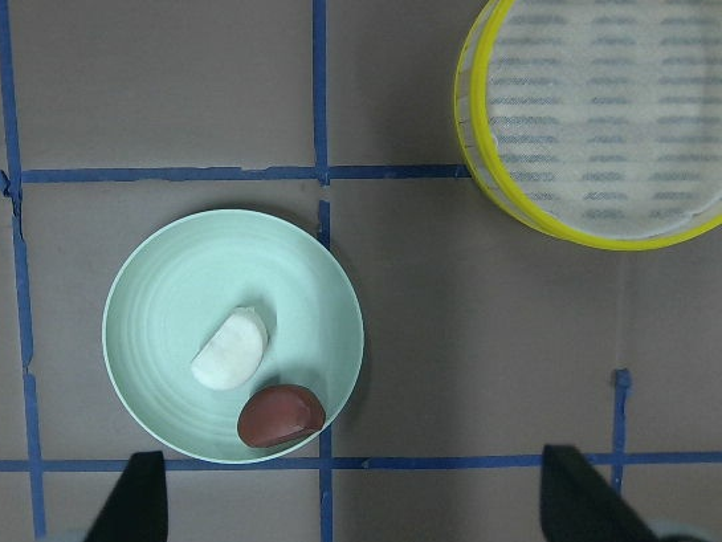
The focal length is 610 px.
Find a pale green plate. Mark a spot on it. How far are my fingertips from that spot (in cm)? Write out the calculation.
Where the fingertips would meet: at (349, 466), depth ~ 16.0 cm
Pale green plate: at (213, 263), depth ~ 48.5 cm
Forward = object depth - fingertip depth = 48.5 - 16.0 = 32.5 cm
Right of the fingertips ~ -8.2 cm
Down from the fingertips ~ -4.4 cm
Straight-line distance = sqrt(forward**2 + right**2 + down**2) = sqrt(32.5**2 + (-8.2)**2 + (-4.4)**2) = 33.8 cm
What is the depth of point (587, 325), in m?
0.493
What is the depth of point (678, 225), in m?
0.436
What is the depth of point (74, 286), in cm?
49.2
